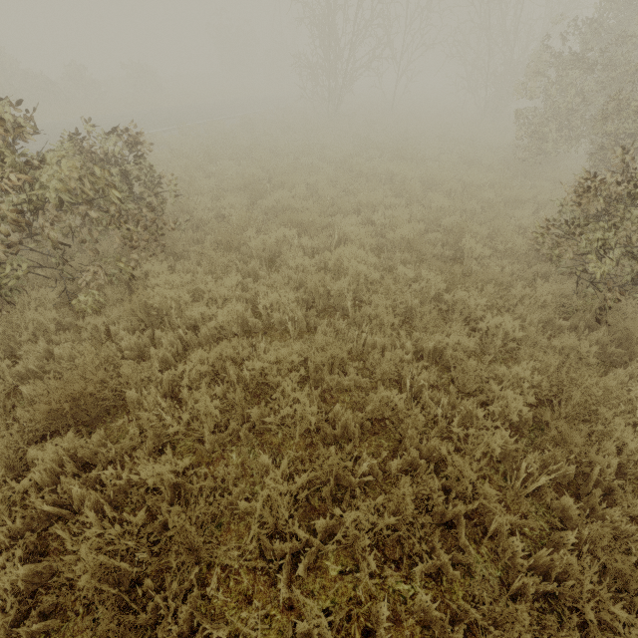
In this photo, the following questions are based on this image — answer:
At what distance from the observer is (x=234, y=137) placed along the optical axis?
14.6 m

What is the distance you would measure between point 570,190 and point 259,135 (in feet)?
45.3

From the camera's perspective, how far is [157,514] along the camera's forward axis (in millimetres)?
2771

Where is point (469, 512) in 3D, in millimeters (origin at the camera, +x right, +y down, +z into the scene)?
(1379, 1782, 2932)

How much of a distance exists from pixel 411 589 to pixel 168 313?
4.14 meters

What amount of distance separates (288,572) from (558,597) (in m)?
2.10

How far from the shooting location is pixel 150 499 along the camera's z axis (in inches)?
104

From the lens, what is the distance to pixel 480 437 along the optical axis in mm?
3188

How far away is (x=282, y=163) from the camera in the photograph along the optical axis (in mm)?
11305

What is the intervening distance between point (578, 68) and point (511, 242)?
24.6ft

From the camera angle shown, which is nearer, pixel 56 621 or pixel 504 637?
pixel 504 637

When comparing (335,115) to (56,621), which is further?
(335,115)

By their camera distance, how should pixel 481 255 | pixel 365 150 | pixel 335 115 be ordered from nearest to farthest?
pixel 481 255
pixel 365 150
pixel 335 115

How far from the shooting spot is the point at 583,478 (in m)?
3.14

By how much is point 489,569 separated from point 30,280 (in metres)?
7.36

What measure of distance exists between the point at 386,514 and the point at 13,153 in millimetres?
5974

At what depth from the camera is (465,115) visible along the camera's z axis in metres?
21.6

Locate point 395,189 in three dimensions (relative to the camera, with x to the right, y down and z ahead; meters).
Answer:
(2.18, -3.70, 9.13)

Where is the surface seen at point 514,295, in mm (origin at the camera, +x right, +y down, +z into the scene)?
(3248, -388, 5289)

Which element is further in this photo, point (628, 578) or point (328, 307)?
point (328, 307)

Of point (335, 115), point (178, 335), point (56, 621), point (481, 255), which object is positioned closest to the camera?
point (56, 621)

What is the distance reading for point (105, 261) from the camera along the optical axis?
6.19 metres

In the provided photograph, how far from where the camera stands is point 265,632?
7.55 feet
